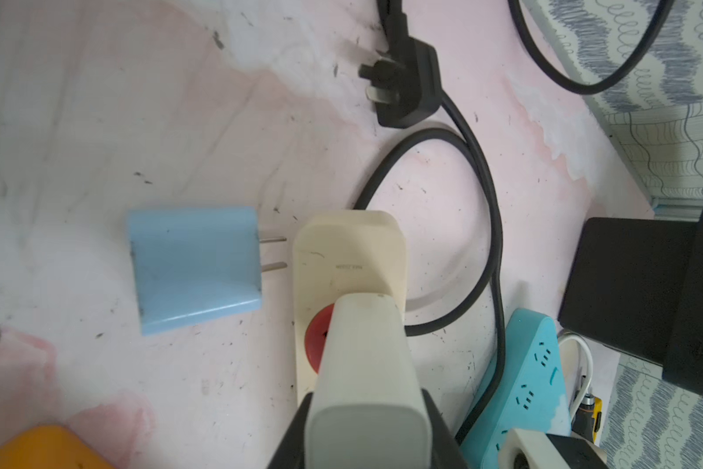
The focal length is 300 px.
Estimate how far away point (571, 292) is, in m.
0.374
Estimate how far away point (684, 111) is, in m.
0.370
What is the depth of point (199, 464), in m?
0.141
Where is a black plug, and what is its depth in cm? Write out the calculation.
Position in the image: (404, 89)
Endpoints: (371, 83), (436, 54)
Apparent size = sqrt((436 - 371)^2 + (83 - 54)^2) = 71 px
True size ≈ 3.4 cm
Depth = focal length * true size / apparent size = 300 * 3.4 / 71 = 14.4 cm
